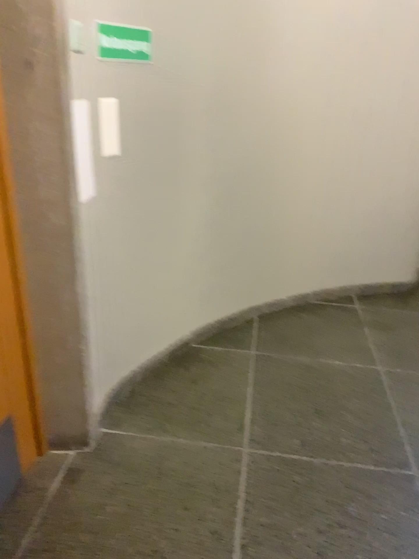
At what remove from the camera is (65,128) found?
4.56 ft

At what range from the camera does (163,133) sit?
6.63ft

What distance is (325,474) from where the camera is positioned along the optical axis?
1.79 metres

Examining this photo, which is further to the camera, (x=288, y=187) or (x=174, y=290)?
(x=288, y=187)

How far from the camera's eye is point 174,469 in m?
1.77

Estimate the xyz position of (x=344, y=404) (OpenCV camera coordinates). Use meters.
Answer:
(0.64, 0.62, 2.19)

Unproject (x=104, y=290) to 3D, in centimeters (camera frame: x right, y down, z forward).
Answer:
(-44, 7, 194)

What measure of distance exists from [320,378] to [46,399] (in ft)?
4.40

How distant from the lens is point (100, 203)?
1783 millimetres

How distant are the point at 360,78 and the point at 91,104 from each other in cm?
177

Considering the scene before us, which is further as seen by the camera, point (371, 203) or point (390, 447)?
point (371, 203)

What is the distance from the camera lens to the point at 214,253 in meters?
2.56

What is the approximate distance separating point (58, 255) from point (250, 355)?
1.33 metres

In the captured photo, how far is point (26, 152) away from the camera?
1384 mm

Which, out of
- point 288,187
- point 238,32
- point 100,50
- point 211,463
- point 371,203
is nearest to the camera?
point 100,50

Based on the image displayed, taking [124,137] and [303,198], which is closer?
[124,137]

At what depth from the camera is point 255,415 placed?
6.83 ft

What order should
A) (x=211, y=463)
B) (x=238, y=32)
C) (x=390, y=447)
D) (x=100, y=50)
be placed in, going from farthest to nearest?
(x=238, y=32) → (x=390, y=447) → (x=211, y=463) → (x=100, y=50)

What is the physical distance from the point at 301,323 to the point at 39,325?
5.64 feet

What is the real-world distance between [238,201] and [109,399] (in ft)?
4.06

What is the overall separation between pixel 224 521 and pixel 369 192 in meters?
2.26

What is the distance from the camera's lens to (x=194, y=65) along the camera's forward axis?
2.04 meters

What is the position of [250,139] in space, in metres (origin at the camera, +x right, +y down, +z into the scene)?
(0.23, -0.71, 2.47)
